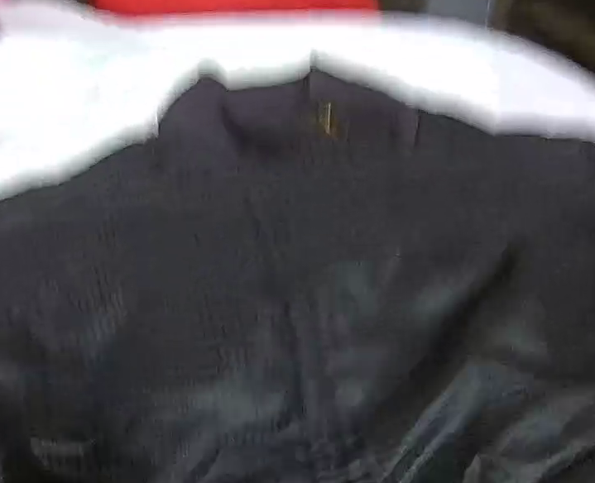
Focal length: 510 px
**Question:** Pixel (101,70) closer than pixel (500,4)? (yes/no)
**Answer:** yes

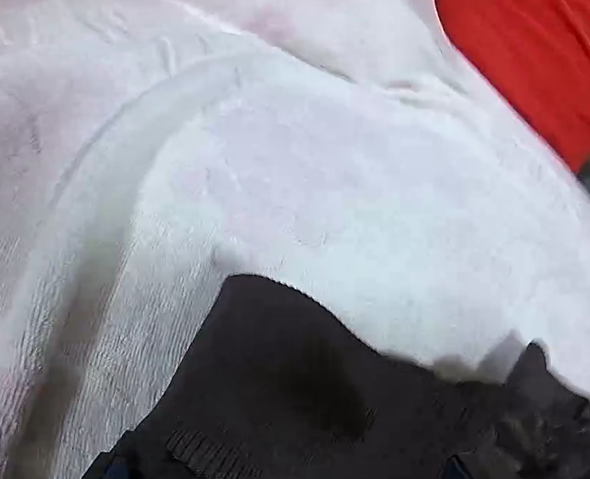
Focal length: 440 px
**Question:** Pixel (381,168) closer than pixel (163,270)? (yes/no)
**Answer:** no

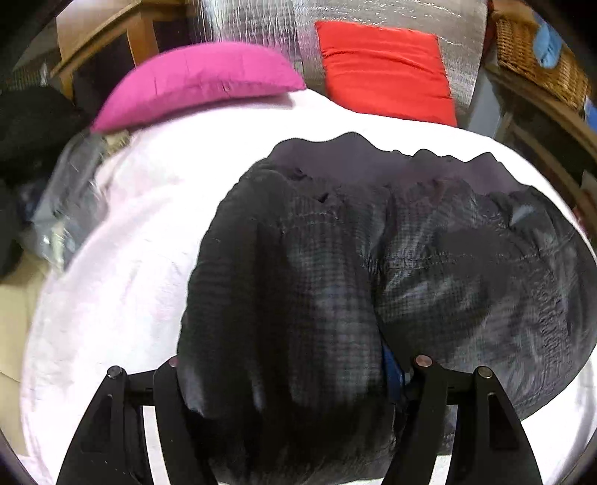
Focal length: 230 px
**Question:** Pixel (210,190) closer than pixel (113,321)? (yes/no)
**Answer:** no

